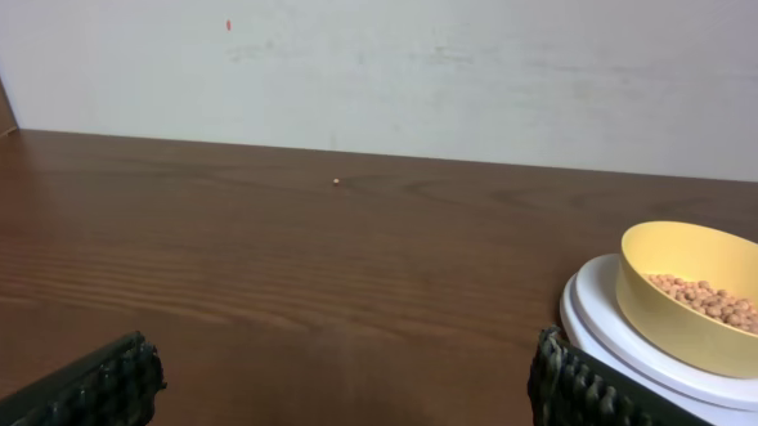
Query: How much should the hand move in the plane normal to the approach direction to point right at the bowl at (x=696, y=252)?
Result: 26.2 cm right; 9.1 cm down
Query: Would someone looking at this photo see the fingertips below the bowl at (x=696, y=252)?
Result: yep
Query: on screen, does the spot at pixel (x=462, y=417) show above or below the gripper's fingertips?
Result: below
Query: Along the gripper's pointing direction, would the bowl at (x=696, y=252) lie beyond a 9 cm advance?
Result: yep
